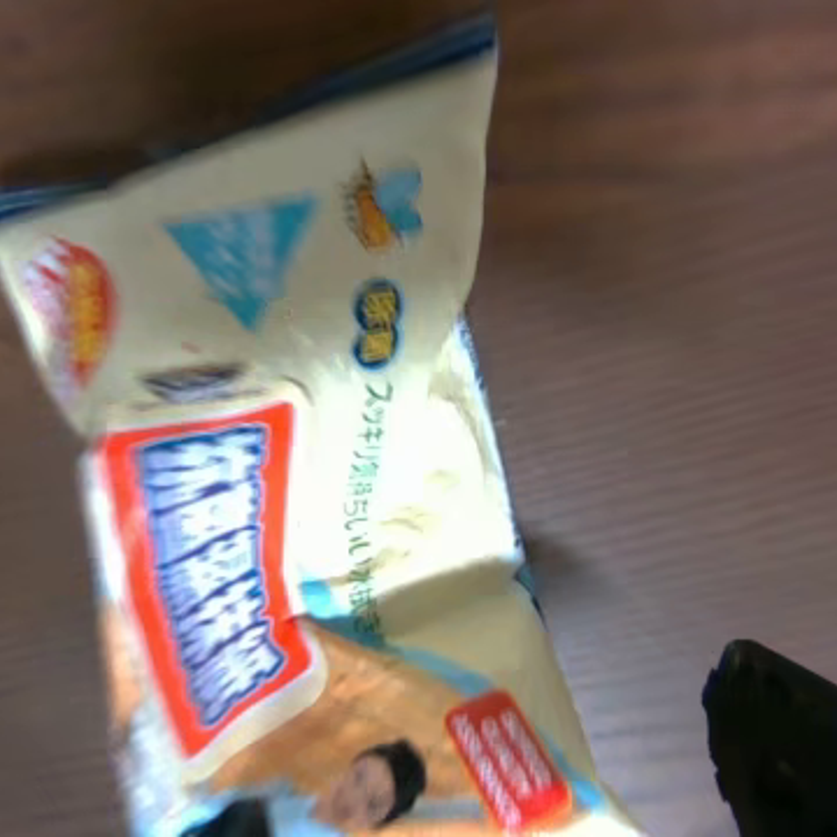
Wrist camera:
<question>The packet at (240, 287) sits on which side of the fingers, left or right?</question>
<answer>left</answer>
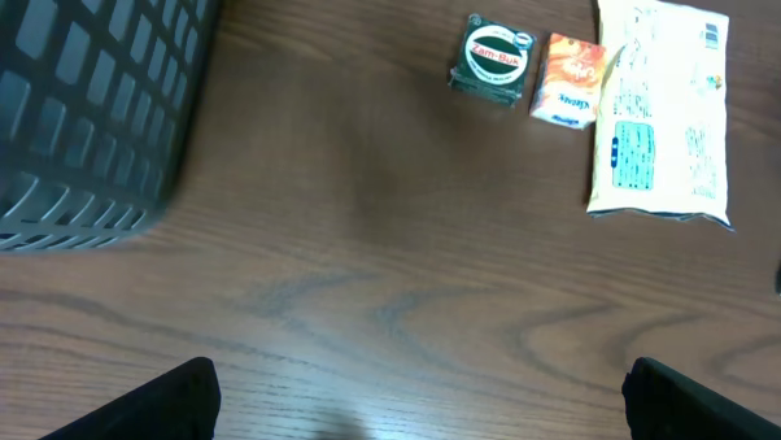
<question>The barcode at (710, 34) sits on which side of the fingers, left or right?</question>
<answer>right</answer>
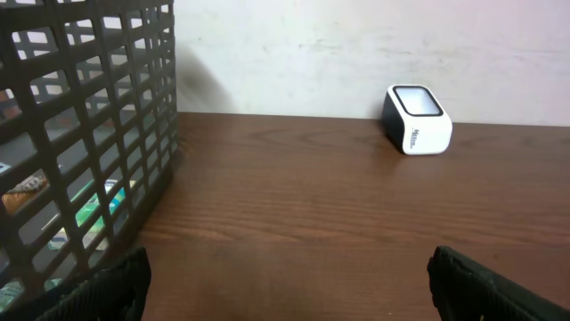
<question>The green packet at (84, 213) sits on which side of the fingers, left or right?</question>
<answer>left</answer>
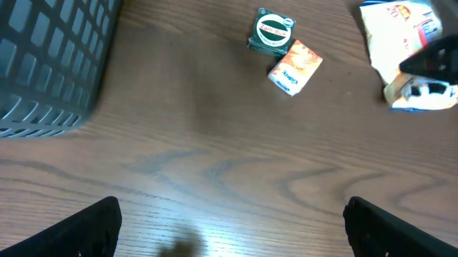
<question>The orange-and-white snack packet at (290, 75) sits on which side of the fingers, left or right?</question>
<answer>right</answer>
